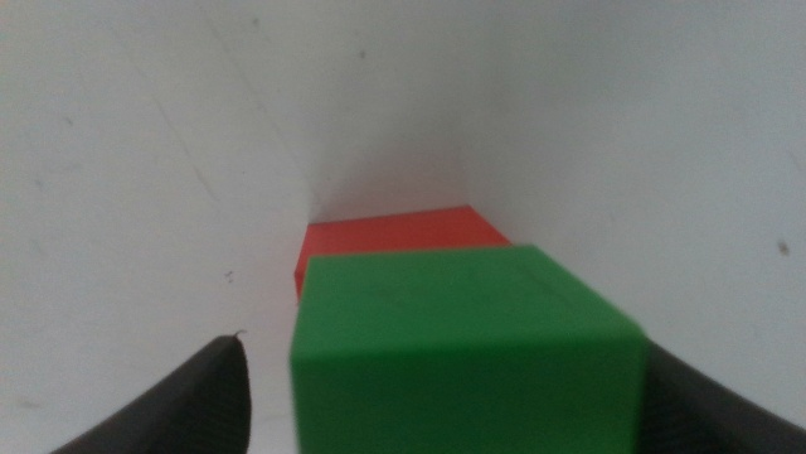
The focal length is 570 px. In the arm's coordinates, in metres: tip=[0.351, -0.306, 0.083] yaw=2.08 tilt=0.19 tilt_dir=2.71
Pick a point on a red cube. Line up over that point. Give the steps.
Red cube: pixel (397, 240)
Spot straight below the gripper: (384, 276)
Gap right in the image ≈ 0.003 m
Gap up in the image ≈ 0.016 m
Image right, in the arm's axes = (cos(yaw), sin(yaw)) = (cos(2.08), sin(2.08)) = (-0.487, 0.873)
Image up, in the arm's axes = (-sin(yaw), cos(yaw)) = (-0.873, -0.487)
Move = gap right × image right + gap up × image up = 0.003 × (-0.487, 0.873) + 0.016 × (-0.873, -0.487) = (-0.015, -0.005) m
New position = tip + move = (0.351, -0.306) + (-0.015, -0.005) = (0.336, -0.311) m
Length of the move = √((-0.015)² + (-0.005)²) = 0.016 m
Lined up to begin with (within 0.02 m)? 0.016 < 0.02, so yes
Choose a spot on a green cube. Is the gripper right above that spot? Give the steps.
Green cube: pixel (466, 347)
Spot straight below the gripper: (384, 276)
Gap right in the image ≈ 0.001 m
Gap up in the image ≈ 0.021 m (measured in the arm's xy plane; from this camera angle, the point appears below the landing spot)
Image right, in the arm's axes = (cos(yaw), sin(yaw)) = (cos(2.08), sin(2.08)) = (-0.487, 0.873)
Image up, in the arm's axes = (-sin(yaw), cos(yaw)) = (-0.873, -0.487)
Move = gap right × image right + gap up × image up = 0.001 × (-0.487, 0.873) + 0.021 × (-0.873, -0.487) = (-0.019, -0.009) m
New position = tip + move = (0.351, -0.306) + (-0.019, -0.009) = (0.332, -0.315) m
Length of the move = √((-0.019)² + (-0.009)²) = 0.021 m
Lined up (within 0.02 m)? 0.021 ≥ 0.02, so no
